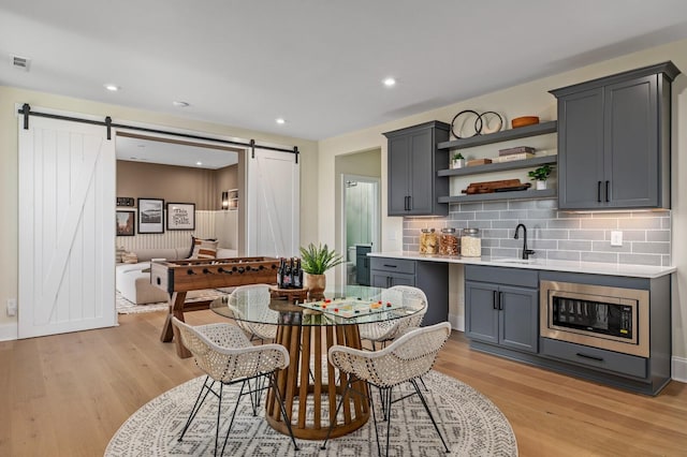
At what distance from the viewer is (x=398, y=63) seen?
3.67 metres

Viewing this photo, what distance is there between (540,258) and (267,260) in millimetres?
2843

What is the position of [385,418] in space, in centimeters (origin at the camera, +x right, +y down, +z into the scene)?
(26, 117, 256)

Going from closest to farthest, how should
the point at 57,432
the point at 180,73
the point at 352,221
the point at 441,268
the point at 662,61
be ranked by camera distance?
the point at 57,432 < the point at 662,61 < the point at 180,73 < the point at 441,268 < the point at 352,221

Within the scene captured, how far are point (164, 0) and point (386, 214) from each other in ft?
11.4

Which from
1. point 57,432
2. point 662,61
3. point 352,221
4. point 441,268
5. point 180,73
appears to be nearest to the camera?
point 57,432

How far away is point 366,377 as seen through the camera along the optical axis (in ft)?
6.94

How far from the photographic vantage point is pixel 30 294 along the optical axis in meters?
4.44

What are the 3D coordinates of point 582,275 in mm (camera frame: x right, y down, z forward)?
(1858, 363, 3242)

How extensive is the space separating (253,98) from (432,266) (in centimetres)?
273

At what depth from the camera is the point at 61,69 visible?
3822mm

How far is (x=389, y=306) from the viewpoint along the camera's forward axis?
259cm

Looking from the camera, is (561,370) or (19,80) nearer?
(561,370)

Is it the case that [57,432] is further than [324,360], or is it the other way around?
[324,360]

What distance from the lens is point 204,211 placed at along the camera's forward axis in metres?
9.91

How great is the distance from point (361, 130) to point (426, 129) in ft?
5.09

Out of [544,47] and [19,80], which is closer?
[544,47]

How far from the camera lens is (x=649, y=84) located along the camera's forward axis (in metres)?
3.10

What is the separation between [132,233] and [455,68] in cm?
767

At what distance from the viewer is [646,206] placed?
123 inches

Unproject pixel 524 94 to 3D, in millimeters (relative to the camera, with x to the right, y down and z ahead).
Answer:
(1809, -1336, 4168)

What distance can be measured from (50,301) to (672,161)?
6043 millimetres

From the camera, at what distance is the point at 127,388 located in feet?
10.1
